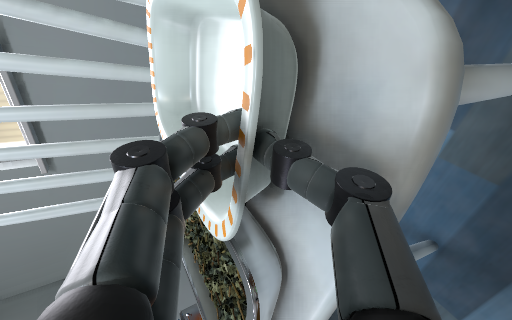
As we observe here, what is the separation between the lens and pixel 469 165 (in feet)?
1.422

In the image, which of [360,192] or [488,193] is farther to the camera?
[488,193]

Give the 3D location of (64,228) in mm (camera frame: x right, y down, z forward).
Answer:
(-1430, 512, 1669)

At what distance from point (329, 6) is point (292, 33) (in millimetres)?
31

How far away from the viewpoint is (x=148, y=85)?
1463mm

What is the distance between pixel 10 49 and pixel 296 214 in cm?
161.1

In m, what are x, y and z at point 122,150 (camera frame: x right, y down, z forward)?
(-0.045, -0.003, 0.076)

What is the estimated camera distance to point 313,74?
139 mm

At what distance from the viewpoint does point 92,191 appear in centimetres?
163.4

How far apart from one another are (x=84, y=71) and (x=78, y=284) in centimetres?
42.4

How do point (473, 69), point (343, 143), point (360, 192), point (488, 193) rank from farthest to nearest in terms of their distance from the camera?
point (488, 193) → point (473, 69) → point (343, 143) → point (360, 192)

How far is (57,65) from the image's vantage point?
338 mm

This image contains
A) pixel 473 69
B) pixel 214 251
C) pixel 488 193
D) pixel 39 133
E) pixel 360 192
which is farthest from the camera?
pixel 39 133

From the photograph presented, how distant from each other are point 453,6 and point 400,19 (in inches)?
19.59

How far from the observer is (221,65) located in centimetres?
23.3

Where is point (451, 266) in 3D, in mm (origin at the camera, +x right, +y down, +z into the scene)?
(425, 231, 485)

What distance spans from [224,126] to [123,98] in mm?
1607

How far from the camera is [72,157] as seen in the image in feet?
4.760

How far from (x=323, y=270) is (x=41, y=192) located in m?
1.955

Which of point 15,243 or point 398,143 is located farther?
point 15,243

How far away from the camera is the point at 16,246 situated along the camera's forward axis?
1.557m

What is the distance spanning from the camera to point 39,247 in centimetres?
164.5

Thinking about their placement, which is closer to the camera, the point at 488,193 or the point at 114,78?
the point at 114,78
